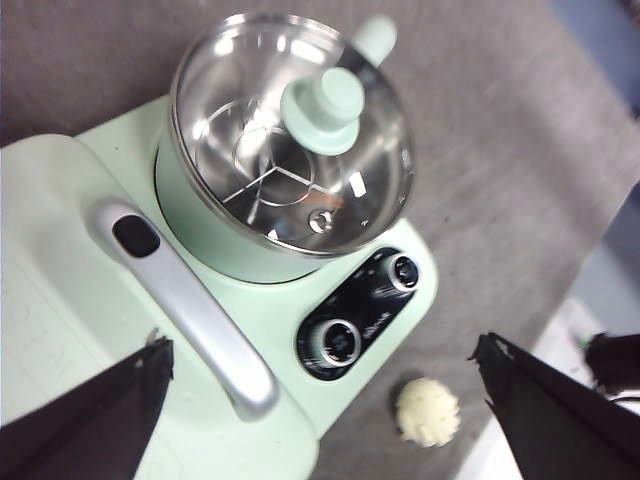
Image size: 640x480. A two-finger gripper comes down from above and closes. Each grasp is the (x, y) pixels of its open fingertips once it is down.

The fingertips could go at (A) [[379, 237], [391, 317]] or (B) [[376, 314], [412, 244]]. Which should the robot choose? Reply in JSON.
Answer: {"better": "B", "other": "blocked"}

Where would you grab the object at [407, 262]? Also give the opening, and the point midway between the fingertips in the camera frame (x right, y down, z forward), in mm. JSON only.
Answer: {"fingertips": [[388, 306], [395, 246]], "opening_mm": 54, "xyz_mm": [53, 29, 375]}

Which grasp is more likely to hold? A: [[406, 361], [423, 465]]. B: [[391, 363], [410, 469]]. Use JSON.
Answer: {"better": "A", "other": "slips"}

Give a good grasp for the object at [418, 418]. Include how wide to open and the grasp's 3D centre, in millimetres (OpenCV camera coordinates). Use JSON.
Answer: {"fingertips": [[419, 367], [421, 457]], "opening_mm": 75, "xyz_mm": [83, 154, 410]}

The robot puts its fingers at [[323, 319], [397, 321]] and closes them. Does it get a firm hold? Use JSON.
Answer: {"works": false, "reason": "finger_hits_object"}

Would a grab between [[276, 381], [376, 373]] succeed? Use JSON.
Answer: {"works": false, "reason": "slips"}

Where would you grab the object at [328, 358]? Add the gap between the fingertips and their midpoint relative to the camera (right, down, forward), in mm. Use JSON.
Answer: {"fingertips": [[277, 347], [369, 332]], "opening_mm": 76, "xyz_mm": [-1, 72, 331]}

